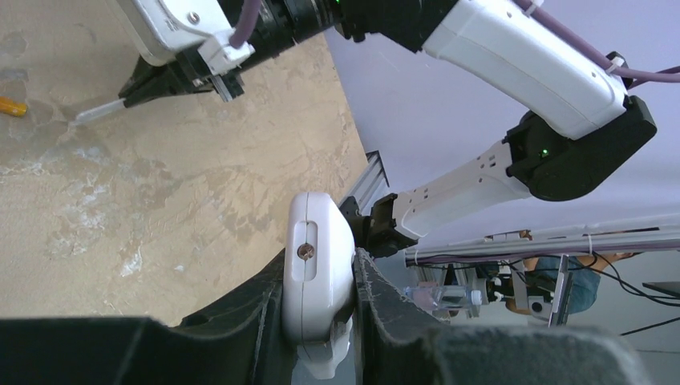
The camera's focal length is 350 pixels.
* **estimated depth of the spot at 362,310 (millimetres):** 82
* **farthest of the spot at 125,241 and the spot at 614,26:** spot at 614,26
* **the spot at 168,141 depth (millimetres):** 357
* **the spot at 168,141 distance from the spot at 15,217 (millimetres):** 145
* **depth to the spot at 364,119 (millimetres):** 821
* **straight-line distance the spot at 614,26 to the spot at 364,119 (millimetres):** 493
* **the spot at 15,217 distance from viewpoint (millimetres):** 242
